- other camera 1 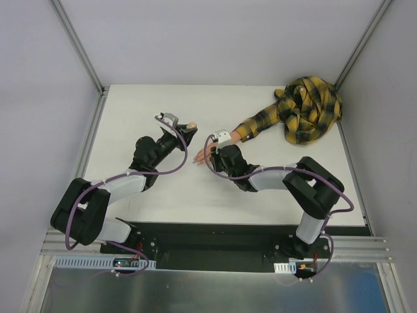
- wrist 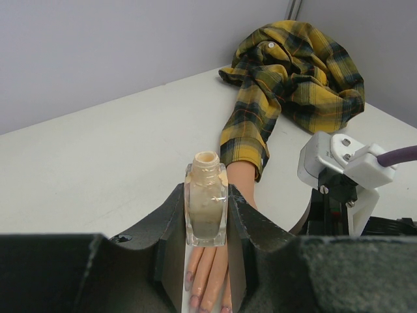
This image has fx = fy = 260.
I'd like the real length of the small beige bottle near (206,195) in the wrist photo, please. Approx. 4.8 centimeters.
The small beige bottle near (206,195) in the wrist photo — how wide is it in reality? Approx. 2.0 centimeters.
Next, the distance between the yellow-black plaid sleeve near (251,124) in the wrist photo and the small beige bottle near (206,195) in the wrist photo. Approx. 35.5 centimeters.
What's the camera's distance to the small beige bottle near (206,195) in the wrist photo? Approx. 11.6 centimeters.
